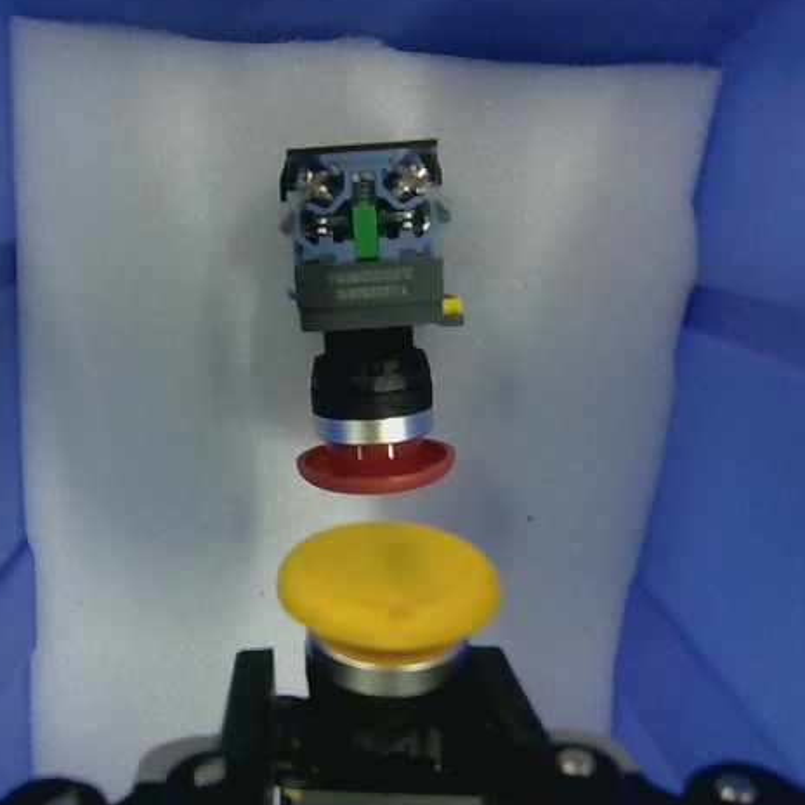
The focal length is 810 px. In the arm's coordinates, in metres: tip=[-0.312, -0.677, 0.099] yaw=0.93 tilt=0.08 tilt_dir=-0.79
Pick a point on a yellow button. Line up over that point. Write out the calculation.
Yellow button: at (384, 590)
Going straight down, the gripper lands at: (368, 694)
Error right in the picture ≈ 0.002 m
Error up in the picture ≈ 0.028 m
Picture right, in the arm's axes = (cos(yaw), sin(yaw)) = (cos(0.93), sin(0.93)) = (0.598, 0.802)
Picture up, in the arm's axes = (-sin(yaw), cos(yaw)) = (-0.802, 0.598)
Move = error right × picture right + error up × picture up = 0.002 × (0.598, 0.802) + 0.028 × (-0.802, 0.598) = (-0.021, 0.018) m
Goal = tip + move = (-0.312, -0.677) + (-0.021, 0.018) = (-0.333, -0.659) m
Distance to move = √((-0.021)² + 0.018²) = 0.028 m
Lined up already (within 0.02 m)? 0.028 ≥ 0.02, so no
